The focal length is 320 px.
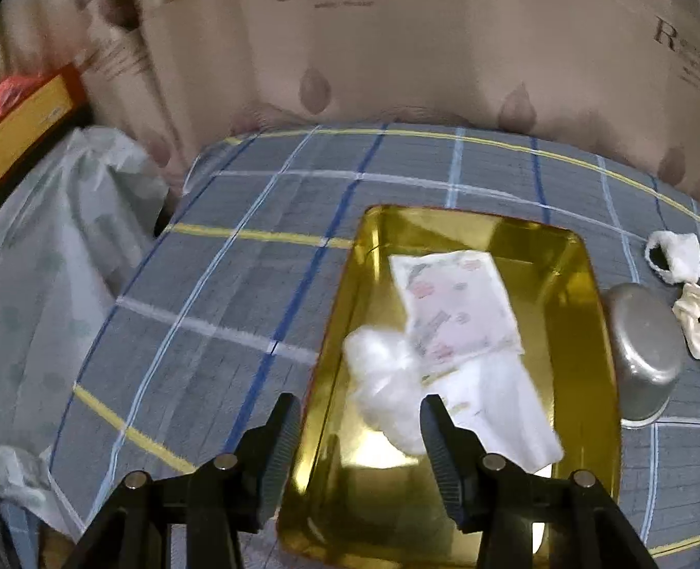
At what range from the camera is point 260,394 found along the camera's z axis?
0.671 ft

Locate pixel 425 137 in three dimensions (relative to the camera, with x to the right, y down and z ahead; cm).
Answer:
(9.8, -19.8, 38.1)

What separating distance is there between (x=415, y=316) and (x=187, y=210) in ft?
1.031

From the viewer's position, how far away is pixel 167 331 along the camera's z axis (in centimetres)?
24.9

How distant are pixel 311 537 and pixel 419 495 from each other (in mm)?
69

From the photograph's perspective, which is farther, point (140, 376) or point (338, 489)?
point (140, 376)

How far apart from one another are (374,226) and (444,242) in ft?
0.194

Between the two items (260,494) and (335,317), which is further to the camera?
(335,317)

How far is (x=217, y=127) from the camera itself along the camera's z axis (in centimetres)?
45.1

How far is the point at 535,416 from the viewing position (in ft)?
0.450

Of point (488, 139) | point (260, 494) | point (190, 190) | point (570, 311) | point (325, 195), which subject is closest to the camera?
point (260, 494)

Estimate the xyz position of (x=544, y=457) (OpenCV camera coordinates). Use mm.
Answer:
(103, 88, 124)

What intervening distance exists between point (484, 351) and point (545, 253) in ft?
0.356

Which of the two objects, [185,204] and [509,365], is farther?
[185,204]

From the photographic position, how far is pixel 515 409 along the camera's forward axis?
0.144 metres

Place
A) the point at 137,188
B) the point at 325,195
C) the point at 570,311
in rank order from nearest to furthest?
the point at 570,311 → the point at 325,195 → the point at 137,188

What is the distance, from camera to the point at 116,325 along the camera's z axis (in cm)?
26.2

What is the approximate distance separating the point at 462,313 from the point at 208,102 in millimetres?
475

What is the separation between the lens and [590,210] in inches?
11.00

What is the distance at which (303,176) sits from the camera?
1.180 feet

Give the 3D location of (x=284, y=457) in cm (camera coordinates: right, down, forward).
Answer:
(-2.1, 5.4, 8.8)

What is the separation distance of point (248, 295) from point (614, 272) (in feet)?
1.136

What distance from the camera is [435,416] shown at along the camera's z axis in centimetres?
9.7
